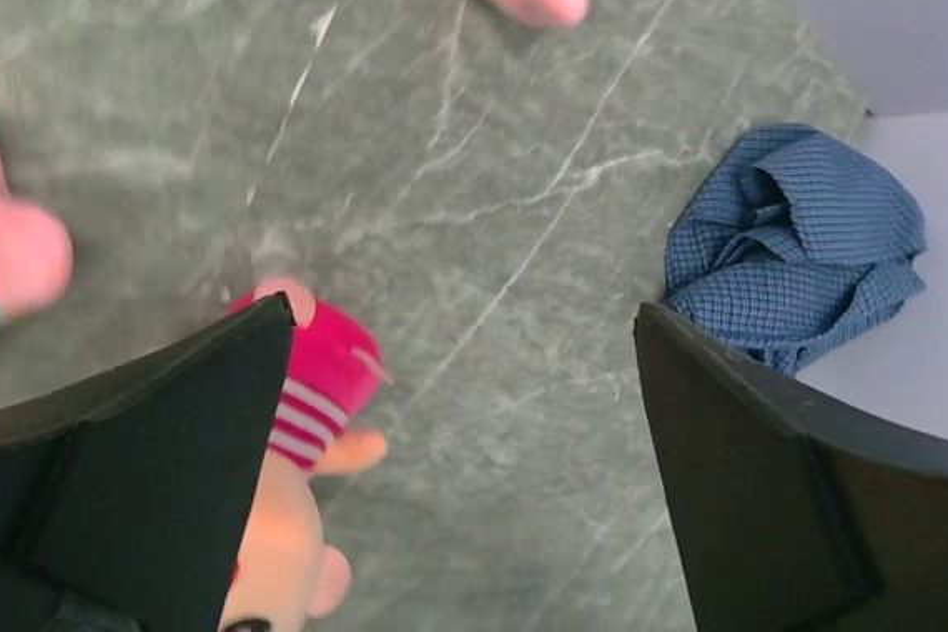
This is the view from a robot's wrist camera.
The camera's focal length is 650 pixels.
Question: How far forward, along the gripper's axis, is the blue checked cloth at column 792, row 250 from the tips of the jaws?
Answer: 9.6 inches.

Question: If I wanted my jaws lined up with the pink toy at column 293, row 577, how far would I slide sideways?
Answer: 3.2 inches to the left.

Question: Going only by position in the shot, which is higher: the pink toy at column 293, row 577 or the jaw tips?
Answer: The jaw tips.

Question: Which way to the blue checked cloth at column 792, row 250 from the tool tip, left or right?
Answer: Right.

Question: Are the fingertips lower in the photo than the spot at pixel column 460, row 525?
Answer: No.

